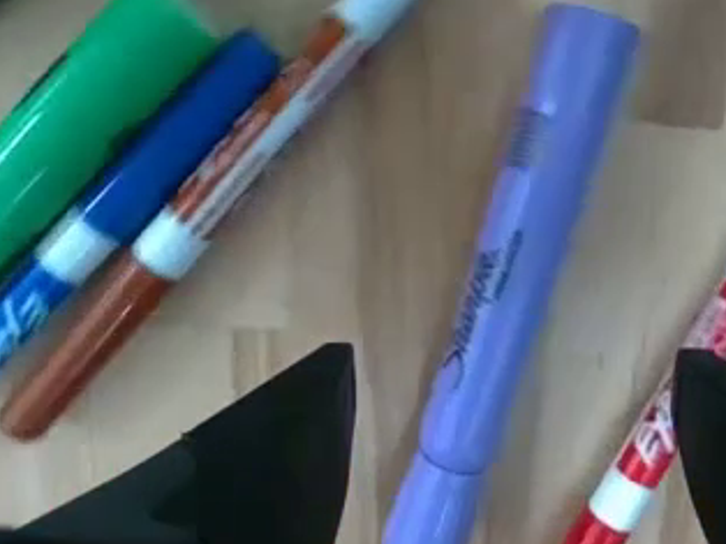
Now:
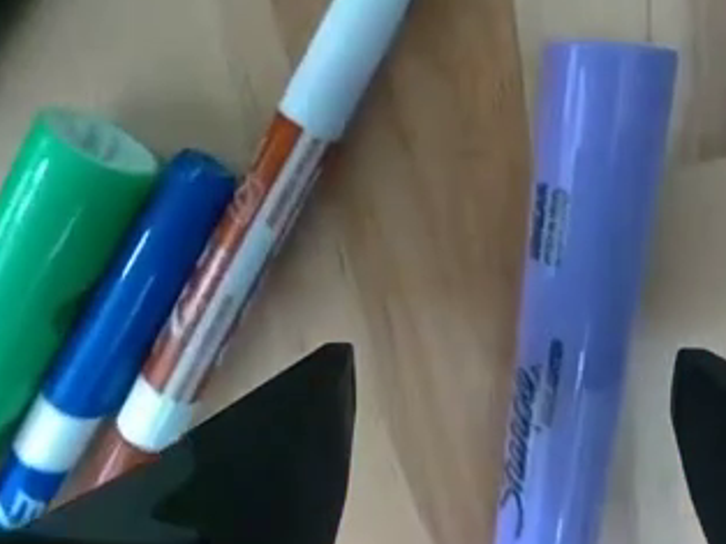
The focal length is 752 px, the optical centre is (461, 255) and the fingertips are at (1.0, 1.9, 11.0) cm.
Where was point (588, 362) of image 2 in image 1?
[537, 252]
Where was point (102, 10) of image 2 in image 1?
out of view
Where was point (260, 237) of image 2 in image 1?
[296, 109]
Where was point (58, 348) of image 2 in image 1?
[98, 174]
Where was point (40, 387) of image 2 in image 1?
[72, 204]
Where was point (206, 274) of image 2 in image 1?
[245, 131]
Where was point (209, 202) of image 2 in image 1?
[257, 73]
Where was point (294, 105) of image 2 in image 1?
[345, 10]
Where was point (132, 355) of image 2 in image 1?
[163, 189]
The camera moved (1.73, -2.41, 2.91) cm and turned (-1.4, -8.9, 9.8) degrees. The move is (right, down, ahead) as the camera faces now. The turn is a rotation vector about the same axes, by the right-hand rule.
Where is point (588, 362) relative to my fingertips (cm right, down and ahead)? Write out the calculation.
In image 1: (537, 252)
Lens distortion: small
With the camera's turn undone = (537, 252) rotated by (1.4, 8.9, -9.8) degrees = (654, 210)
Shift in y = 210 - 362 = -152 px
Pixels from centre = 210 - 255 = -45 px
Depth = (focal length × move down - pixels from centre × move ahead) / shift = (752 × (-2.41) - (-45) × 2.91) / (-152) = (-1812.32 - (-130.95)) / (-152) = -1681.37 / (-152) = 11.1 cm
Right of the camera = (x - centre x) × depth / focal length = (588 - 461) × 11.1 / 752 = 1.9 cm
Down from the camera = (y - centre y) × depth / focal length = (362 - 255) × 11.1 / 752 = 1.6 cm
Offset = (right, down, depth) - fingertips = (1.9, 1.6, 11.1) - (1.0, 1.9, 11.0) = (0.9, -0.3, 0.1) cm
If I closed now, would that point be between the fingertips? yes
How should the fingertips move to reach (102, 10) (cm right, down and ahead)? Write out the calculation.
In image 1: out of view, so can't triangulate
Estimated depth ≈ 11.5 cm
Right of the camera = (x - centre x) × depth / focal length = (102 - 461) × 11.5 / 752 = -5.5 cm
Down from the camera = (y - centre y) × depth / focal length = (10 - 255) × 11.5 / 752 = -3.7 cm
Offset = (right, down, depth) - fingertips = (-5.5, -3.7, 11.5) - (1.0, 1.9, 11.0) = (-6.5, -5.6, 0.5) cm
If I closed now, would that point be between the fingertips? no
